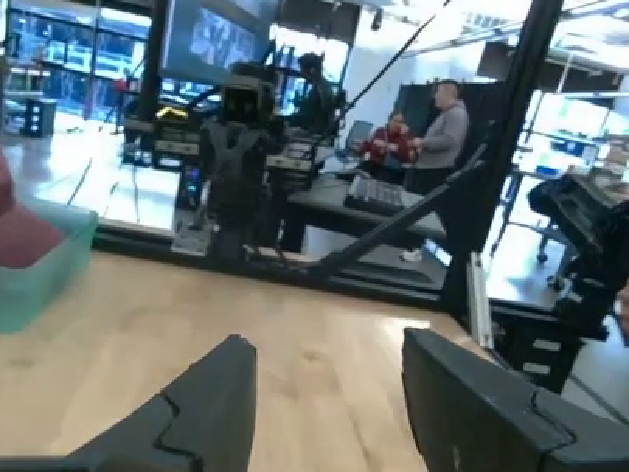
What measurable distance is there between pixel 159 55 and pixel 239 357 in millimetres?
1129

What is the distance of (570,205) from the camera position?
79.1 cm

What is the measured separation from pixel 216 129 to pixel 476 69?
4927 millimetres

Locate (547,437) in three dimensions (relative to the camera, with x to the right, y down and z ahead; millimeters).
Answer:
(28, 25, 62)

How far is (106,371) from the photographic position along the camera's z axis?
1.376 feet

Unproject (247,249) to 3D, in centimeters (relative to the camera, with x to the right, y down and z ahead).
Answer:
(-10.2, 2.0, 75.4)

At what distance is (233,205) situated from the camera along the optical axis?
0.73m

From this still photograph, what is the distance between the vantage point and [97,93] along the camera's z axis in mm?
4756

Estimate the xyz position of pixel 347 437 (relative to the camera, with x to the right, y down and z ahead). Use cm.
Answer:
(2.7, 16.8, 41.5)

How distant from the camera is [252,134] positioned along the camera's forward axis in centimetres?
53.9

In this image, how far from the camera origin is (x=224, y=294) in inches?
25.69

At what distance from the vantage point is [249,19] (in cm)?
143.5

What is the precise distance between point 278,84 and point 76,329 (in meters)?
0.37

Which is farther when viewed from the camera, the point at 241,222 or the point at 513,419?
the point at 241,222

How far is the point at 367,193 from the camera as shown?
118.1 centimetres

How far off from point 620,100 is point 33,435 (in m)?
5.86

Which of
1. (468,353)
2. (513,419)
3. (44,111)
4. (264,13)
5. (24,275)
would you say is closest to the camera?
(513,419)

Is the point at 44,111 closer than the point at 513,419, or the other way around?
the point at 513,419

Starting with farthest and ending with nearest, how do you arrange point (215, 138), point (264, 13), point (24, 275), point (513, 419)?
point (264, 13) → point (215, 138) → point (24, 275) → point (513, 419)

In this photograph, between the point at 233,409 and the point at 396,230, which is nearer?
the point at 233,409

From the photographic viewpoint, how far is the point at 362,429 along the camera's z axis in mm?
431

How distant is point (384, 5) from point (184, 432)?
18.162ft

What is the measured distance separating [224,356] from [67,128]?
5.34 metres
